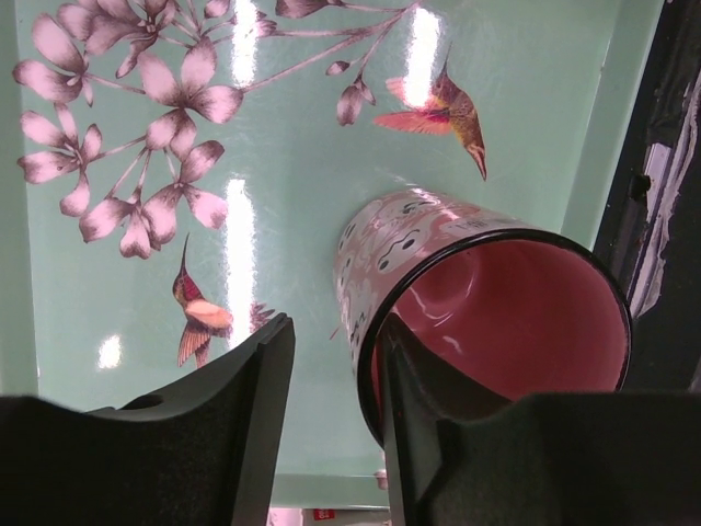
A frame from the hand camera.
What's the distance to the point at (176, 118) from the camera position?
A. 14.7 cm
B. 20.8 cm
B
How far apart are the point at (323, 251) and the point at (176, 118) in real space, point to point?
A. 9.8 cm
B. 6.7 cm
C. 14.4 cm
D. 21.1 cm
A
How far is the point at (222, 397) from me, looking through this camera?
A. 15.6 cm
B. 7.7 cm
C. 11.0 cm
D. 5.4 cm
B
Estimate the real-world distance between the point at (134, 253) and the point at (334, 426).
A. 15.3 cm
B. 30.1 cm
A
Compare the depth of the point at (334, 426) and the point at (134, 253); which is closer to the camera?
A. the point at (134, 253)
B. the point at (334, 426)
A
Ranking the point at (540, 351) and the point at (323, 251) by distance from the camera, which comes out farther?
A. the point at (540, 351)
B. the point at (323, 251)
B
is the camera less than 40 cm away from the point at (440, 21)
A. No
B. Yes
B
